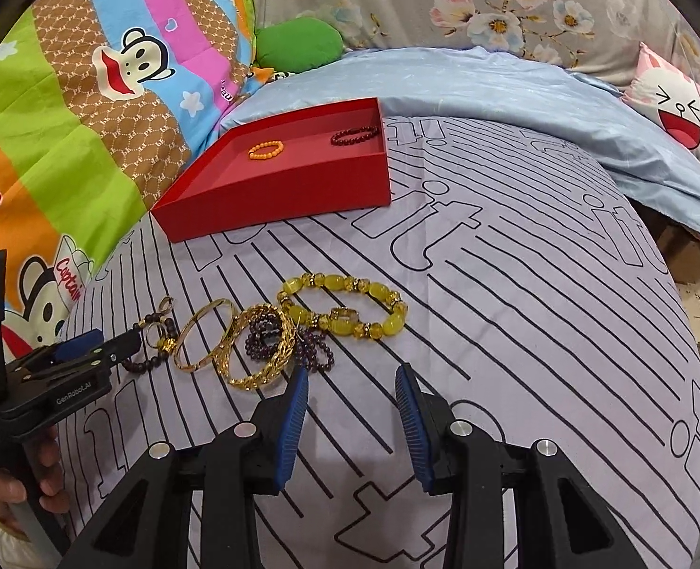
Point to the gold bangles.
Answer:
(236,343)

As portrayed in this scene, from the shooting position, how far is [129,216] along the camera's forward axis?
357mm

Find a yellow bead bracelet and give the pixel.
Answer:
(344, 311)

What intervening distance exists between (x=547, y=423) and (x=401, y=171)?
0.866 ft

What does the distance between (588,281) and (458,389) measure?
0.435 ft

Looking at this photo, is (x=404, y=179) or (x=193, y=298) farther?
(x=404, y=179)

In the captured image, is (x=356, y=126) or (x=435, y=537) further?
(x=356, y=126)

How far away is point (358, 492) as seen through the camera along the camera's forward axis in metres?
0.113

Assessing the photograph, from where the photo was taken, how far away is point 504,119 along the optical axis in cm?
36.2

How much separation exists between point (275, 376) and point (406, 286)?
10.0cm

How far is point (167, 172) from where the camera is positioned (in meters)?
0.415

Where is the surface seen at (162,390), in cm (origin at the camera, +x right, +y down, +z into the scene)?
(-13.4, 7.3, 16.7)

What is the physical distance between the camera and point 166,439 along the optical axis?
0.141 m

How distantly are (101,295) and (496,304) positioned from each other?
40.2 cm

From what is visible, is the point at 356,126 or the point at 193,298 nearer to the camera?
the point at 193,298

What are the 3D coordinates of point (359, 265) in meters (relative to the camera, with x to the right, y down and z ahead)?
(0.007, -0.014, 0.209)

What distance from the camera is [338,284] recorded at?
0.197 meters

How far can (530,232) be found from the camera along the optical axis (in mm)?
202

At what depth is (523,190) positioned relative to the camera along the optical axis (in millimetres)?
241
